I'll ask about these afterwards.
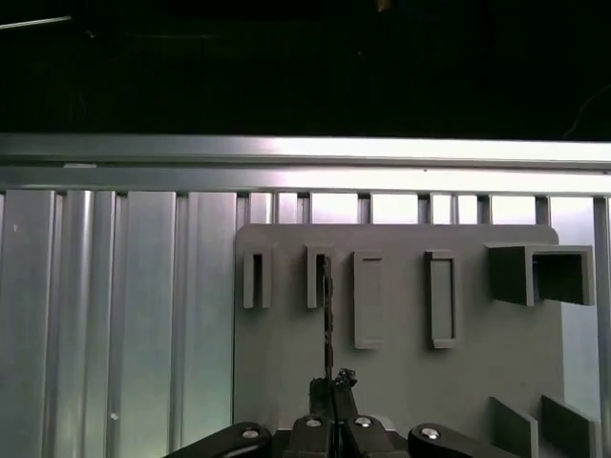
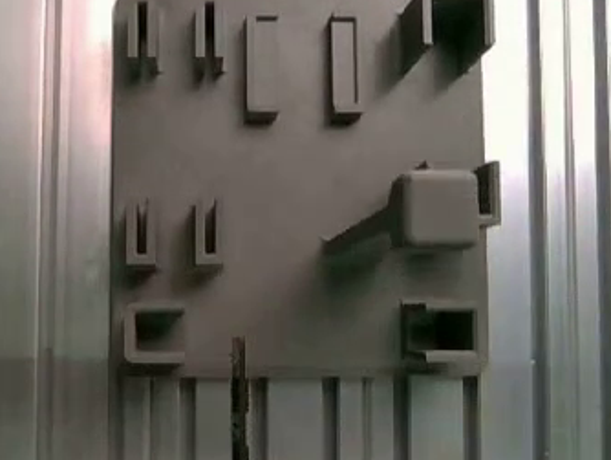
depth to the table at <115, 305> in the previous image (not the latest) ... 24 cm
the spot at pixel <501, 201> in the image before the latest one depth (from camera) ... 25 cm
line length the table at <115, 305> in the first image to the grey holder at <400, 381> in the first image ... 19 cm
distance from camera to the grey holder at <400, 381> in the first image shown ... 24 cm
